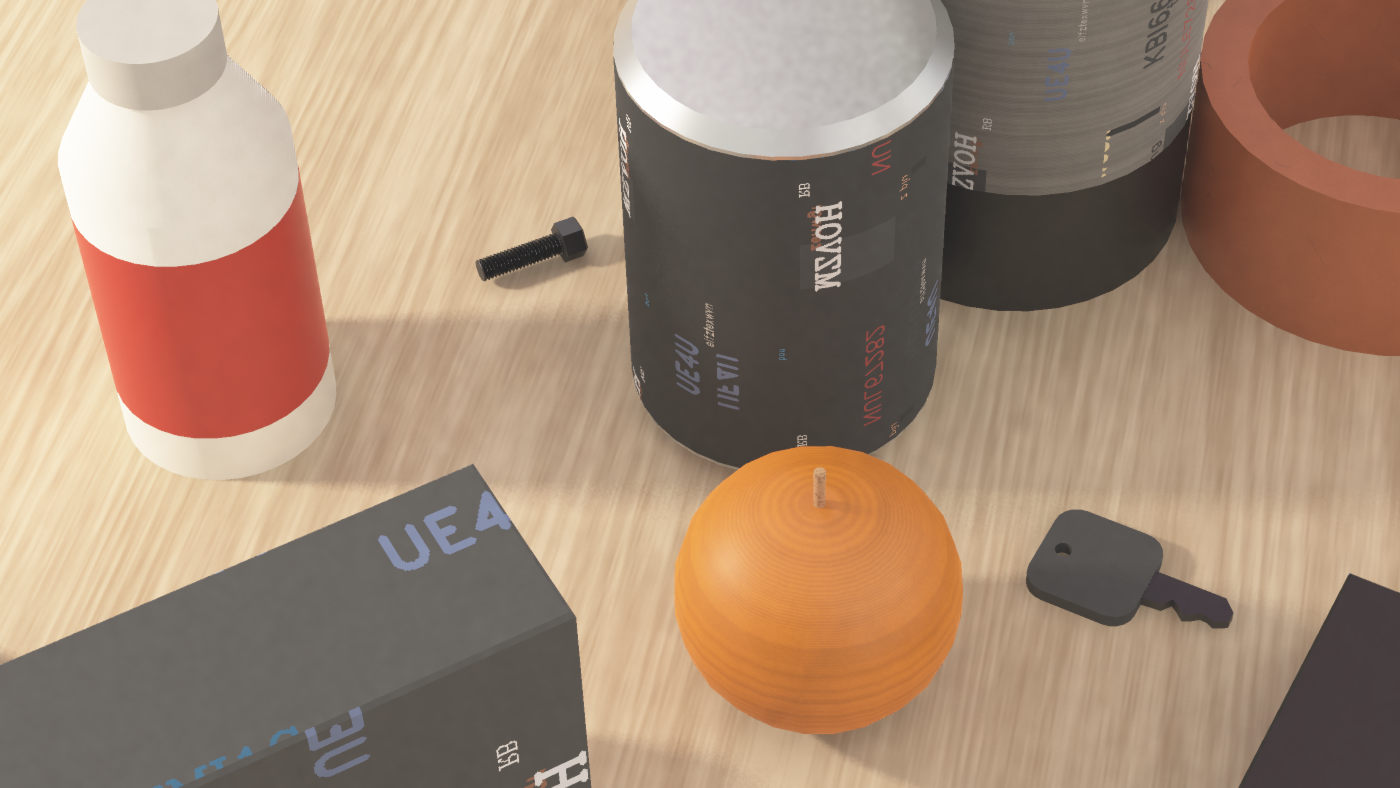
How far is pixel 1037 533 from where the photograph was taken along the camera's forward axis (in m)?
0.651

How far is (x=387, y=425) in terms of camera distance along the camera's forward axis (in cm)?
67.8

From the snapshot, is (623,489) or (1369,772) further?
(623,489)

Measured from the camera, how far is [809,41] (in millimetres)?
602

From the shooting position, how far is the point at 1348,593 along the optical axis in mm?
601

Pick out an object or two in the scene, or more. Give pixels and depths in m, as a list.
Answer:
- bolt (540, 249): 0.708 m
- bottle (195, 243): 0.610 m

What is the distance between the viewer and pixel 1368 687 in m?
0.584

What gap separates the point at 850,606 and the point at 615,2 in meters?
0.263

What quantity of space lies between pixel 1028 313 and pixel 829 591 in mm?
148

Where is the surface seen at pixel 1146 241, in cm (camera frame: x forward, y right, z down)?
(70.0, 11.1, -3.8)

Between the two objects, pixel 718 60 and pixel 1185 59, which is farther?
pixel 1185 59

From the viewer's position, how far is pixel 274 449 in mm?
665

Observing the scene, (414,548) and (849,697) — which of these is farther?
(849,697)

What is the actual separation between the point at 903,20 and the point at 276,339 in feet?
0.528

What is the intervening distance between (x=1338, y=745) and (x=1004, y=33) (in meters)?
0.175

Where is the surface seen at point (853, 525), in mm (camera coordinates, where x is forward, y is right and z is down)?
(581, 32, 27)

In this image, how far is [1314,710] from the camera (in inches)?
22.87

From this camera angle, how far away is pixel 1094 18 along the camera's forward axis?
630 mm
